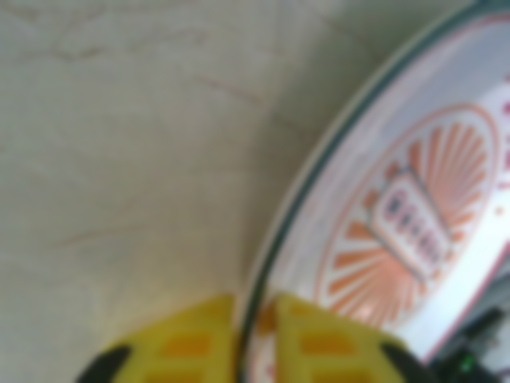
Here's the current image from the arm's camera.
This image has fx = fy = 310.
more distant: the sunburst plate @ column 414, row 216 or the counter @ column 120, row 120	The sunburst plate.
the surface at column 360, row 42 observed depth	0.077 m.
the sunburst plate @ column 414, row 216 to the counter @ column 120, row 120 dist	0.112 m.
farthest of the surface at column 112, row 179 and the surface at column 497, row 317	The surface at column 497, row 317.
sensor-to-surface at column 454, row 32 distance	0.077 m.
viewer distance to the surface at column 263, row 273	0.077 m.
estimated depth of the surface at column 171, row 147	0.062 m.
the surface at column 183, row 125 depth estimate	0.062 m.
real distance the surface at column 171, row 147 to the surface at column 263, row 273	0.038 m.
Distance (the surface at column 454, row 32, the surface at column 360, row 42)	0.024 m.
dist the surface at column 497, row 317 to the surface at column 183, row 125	0.363 m.
